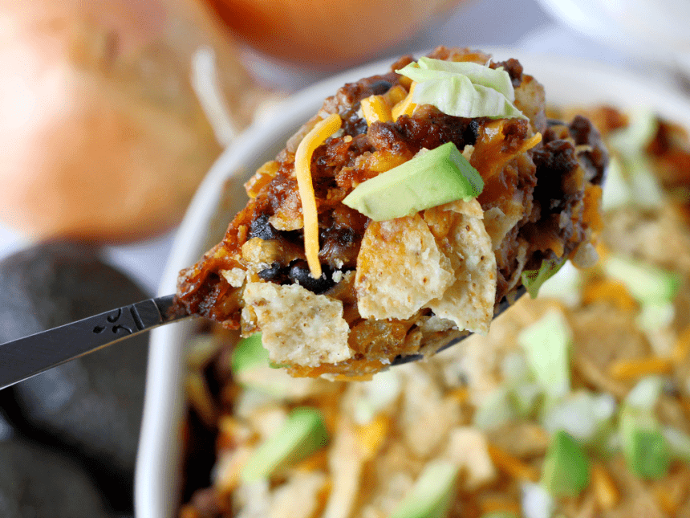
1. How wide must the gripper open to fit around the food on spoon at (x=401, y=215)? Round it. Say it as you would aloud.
Six centimetres.
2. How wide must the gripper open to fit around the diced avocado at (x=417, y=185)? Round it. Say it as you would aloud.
One centimetre.
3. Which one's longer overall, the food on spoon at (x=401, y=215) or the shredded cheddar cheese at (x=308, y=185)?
The food on spoon.
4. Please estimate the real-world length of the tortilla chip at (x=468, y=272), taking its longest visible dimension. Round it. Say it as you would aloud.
Three centimetres.
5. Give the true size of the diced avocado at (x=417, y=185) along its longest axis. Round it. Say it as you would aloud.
Three centimetres.
